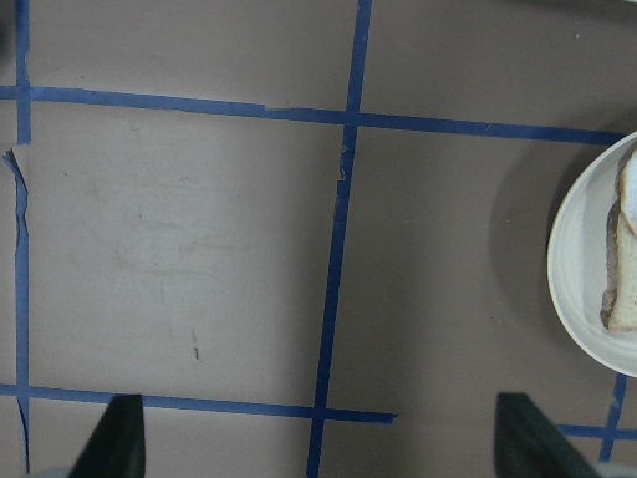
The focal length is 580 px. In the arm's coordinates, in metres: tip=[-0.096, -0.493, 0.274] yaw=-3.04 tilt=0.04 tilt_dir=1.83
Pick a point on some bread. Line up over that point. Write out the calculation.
Bread: at (635, 224)
Spot straight below the gripper: (286, 222)
Offset right in the image ~ 0.251 m
Offset up in the image ~ -0.001 m
Image right, in the arm's axes = (cos(yaw), sin(yaw)) = (cos(-3.04), sin(-3.04)) = (-0.995, -0.101)
Image up, in the arm's axes = (-sin(yaw), cos(yaw)) = (0.101, -0.995)
Move = offset right * image right + offset up * image up = 0.251 * (-0.995, -0.101) + (-0.001) * (0.101, -0.995) = (-0.250, -0.024) m
New position = tip + move = (-0.096, -0.493) + (-0.250, -0.024) = (-0.346, -0.517) m
Distance to move = sqrt((-0.250)**2 + (-0.024)**2) = 0.251 m
Lined up before the move (within 0.02 m)? 0.251 >= 0.02, so no
